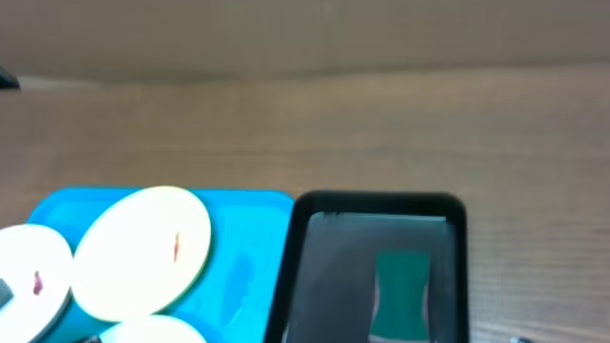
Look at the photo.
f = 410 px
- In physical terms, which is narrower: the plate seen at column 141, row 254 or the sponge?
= sponge
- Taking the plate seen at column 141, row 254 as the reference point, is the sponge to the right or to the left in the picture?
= right
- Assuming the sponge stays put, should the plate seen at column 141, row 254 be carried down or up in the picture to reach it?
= down
